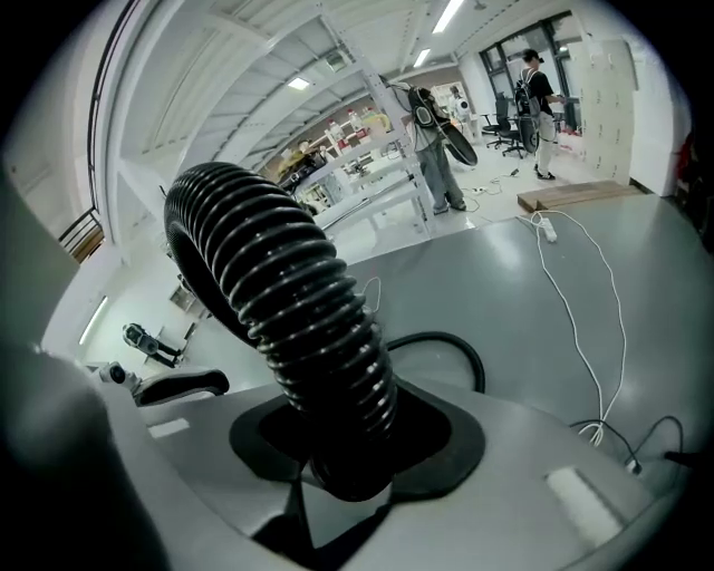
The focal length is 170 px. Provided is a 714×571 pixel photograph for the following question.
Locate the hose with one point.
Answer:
[292, 292]

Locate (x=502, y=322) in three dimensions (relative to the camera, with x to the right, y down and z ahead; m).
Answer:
(0.630, 0.141, 0.592)

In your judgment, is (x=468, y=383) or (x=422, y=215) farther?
(x=422, y=215)

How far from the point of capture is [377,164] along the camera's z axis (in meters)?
1.556

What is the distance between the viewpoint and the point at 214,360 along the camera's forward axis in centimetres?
159.5

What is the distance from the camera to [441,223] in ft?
5.444

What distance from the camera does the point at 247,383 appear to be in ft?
3.564

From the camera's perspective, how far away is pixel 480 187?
1.739 m

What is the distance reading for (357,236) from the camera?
2.049 meters

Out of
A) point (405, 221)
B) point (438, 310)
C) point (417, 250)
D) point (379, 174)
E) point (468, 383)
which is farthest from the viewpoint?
point (405, 221)

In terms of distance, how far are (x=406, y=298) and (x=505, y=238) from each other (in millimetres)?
738

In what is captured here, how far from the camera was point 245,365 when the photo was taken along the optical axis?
1.234 m

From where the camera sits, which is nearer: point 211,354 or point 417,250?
point 417,250

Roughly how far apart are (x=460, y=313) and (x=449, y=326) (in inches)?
3.25

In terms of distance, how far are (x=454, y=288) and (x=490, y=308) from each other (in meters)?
0.213

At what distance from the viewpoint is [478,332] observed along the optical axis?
630 mm

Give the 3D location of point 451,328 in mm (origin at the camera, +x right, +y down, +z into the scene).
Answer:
(432, 175, 708)

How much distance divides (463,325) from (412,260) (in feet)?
1.871
